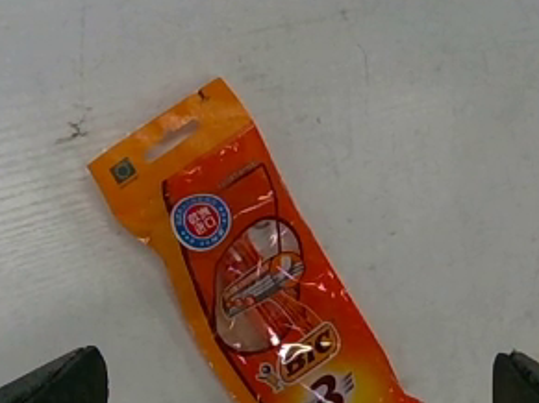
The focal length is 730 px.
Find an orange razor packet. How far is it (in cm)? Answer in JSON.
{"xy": [278, 326], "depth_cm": 31.9}
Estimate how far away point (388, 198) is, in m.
0.35
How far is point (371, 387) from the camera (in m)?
0.33
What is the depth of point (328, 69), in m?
0.34
